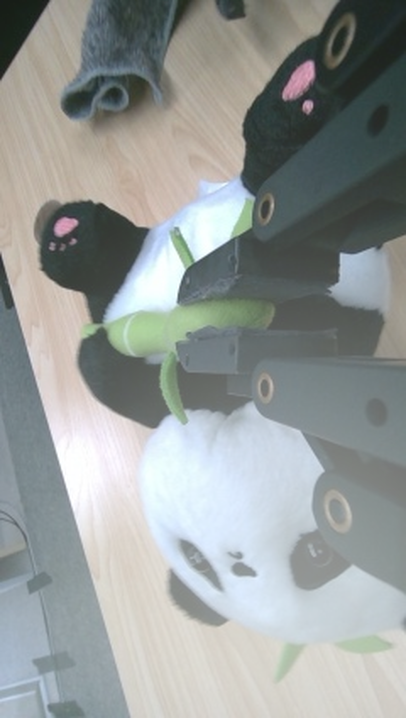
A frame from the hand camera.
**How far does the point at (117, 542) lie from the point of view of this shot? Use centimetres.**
I'd estimate 29.6 centimeters.

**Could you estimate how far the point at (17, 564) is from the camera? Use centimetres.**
That's 132.6 centimeters.

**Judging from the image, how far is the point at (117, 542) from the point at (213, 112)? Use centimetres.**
Roughly 35.1 centimeters.

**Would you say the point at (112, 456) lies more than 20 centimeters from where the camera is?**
Yes.

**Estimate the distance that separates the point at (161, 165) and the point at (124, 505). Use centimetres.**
Approximately 28.4 centimeters.

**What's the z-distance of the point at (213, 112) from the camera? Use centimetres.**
Estimated at 28.6 centimeters.

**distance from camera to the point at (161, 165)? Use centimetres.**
About 31.0 centimeters.

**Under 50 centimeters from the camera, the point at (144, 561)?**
Yes.

